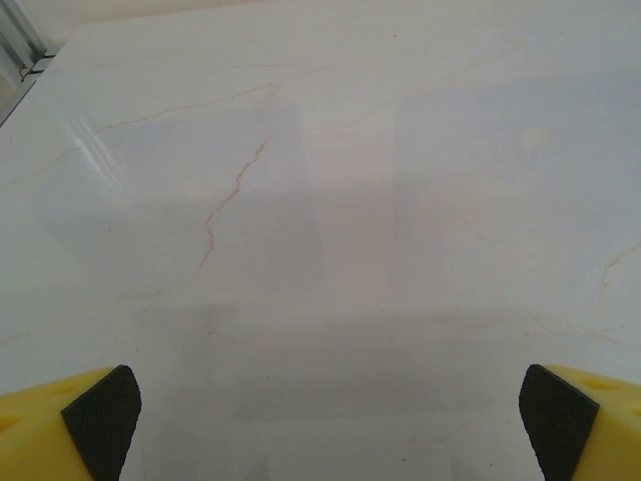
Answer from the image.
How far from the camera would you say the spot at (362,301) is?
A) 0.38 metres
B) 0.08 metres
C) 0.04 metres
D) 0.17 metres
D) 0.17 metres
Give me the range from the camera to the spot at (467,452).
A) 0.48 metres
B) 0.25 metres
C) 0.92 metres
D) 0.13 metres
D) 0.13 metres
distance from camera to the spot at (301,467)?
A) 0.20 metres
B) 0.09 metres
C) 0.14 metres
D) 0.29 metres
C) 0.14 metres
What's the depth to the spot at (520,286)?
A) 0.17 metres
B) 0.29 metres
A) 0.17 metres
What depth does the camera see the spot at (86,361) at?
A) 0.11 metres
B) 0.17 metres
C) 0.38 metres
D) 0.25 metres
B) 0.17 metres
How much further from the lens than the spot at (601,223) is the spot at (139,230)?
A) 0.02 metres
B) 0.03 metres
B) 0.03 metres
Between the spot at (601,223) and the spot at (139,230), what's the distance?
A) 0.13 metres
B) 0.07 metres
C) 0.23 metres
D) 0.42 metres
C) 0.23 metres
